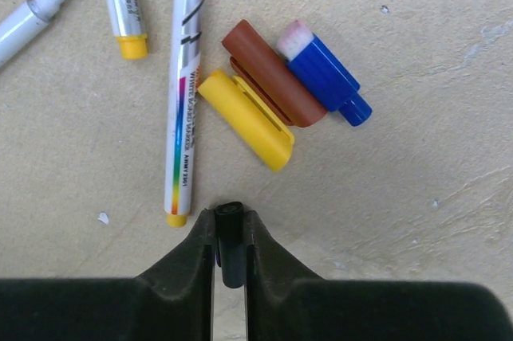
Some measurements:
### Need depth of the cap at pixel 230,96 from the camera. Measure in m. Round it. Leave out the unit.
0.12

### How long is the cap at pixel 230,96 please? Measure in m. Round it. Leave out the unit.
0.04

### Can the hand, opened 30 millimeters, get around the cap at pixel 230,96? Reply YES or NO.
YES

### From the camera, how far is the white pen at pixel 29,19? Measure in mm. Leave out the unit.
113

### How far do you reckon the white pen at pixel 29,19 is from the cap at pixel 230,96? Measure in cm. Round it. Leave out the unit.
7

